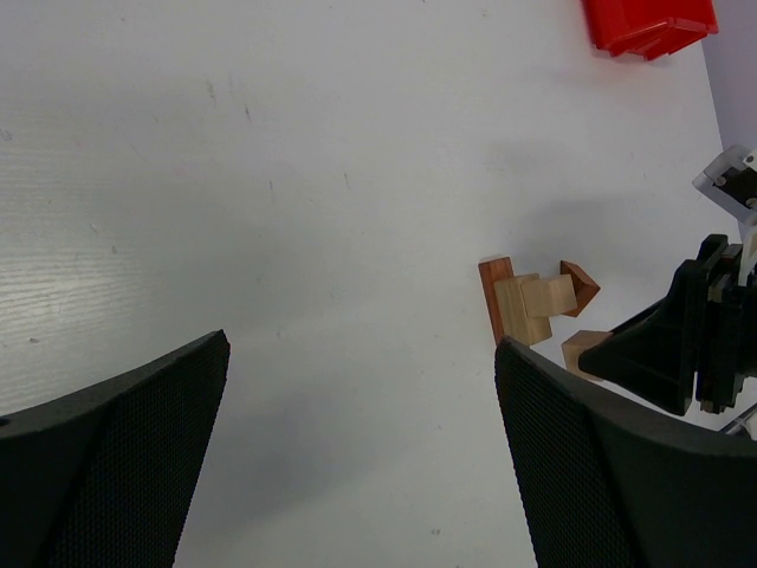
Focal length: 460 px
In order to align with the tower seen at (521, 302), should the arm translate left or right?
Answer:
Right.
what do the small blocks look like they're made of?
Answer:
Wood, by the look of it.
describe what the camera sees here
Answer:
A mostly empty pale tabletop with a small group of brown and tan wooden blocks on the right, a black gripper or hand reaching in beside them with a block at its tip, a red plastic object at the top right, and two dark gripper fingers in the foreground.
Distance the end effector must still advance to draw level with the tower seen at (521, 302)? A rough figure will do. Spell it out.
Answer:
One hundred sixty-five millimetres.
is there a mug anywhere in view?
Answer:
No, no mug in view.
